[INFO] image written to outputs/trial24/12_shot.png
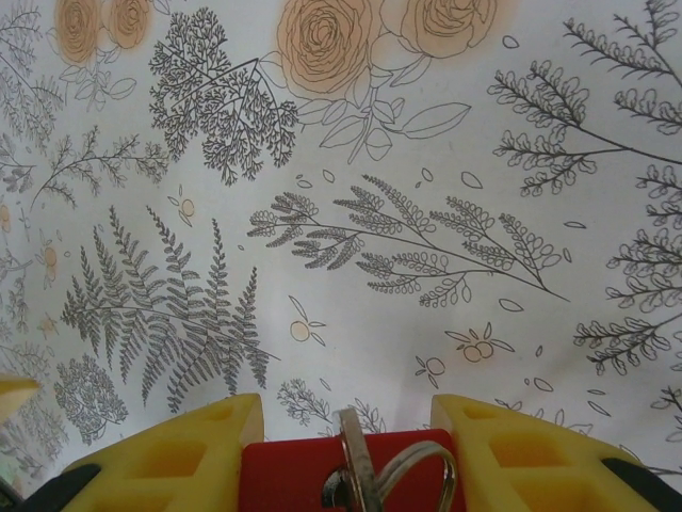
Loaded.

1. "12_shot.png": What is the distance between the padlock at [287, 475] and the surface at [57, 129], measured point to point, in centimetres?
about 23.4 centimetres
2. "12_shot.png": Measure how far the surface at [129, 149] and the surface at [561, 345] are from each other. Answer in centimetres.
about 19.4 centimetres
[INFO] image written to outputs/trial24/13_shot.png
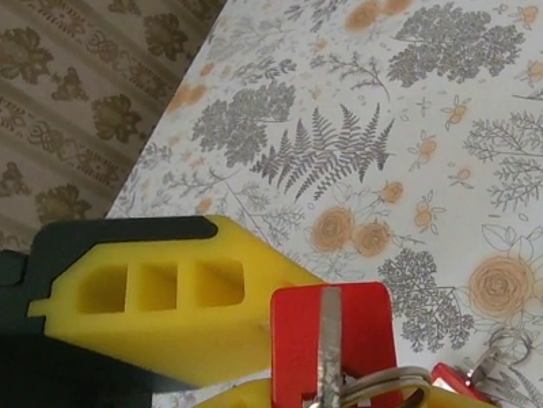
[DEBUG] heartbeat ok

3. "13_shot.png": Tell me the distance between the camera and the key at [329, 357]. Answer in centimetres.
about 7.1 centimetres
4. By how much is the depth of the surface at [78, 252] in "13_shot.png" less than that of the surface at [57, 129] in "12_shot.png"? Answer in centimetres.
10.7 centimetres
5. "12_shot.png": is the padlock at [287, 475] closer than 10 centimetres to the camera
yes
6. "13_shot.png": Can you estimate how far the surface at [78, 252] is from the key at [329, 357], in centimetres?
about 6.6 centimetres
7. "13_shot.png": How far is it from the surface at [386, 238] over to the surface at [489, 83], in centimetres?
about 14.2 centimetres
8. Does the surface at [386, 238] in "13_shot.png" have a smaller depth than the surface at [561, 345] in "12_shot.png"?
no
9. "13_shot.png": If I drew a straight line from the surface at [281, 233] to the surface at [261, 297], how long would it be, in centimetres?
about 35.3 centimetres
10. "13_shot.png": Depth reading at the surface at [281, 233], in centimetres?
about 45.9 centimetres
